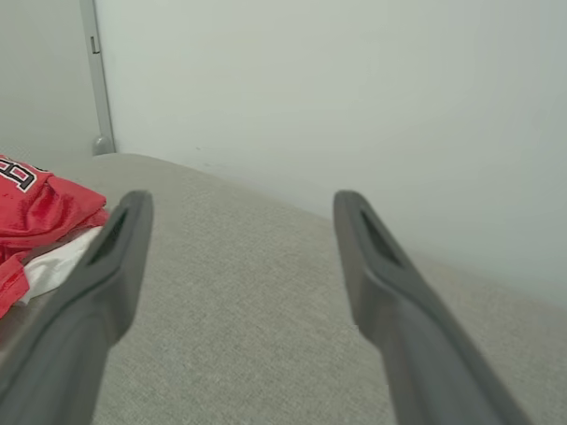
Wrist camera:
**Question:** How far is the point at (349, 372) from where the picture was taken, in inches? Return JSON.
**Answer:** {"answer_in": 13.0}

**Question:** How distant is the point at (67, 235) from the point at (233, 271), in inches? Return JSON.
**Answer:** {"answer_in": 6.2}

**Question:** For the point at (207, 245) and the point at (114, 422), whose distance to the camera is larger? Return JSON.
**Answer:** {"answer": "point at (207, 245)"}

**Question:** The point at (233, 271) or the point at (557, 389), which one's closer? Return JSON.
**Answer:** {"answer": "point at (557, 389)"}

